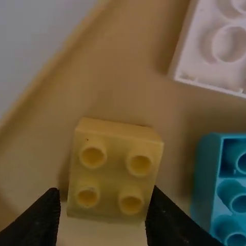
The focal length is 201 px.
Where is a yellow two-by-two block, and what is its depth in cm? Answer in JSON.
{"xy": [115, 169], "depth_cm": 7.2}
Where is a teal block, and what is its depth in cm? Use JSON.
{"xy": [236, 189], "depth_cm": 7.1}
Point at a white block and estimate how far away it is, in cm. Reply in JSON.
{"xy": [225, 48], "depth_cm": 6.8}
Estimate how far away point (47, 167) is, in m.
0.098
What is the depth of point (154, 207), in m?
0.076
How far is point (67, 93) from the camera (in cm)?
8.7
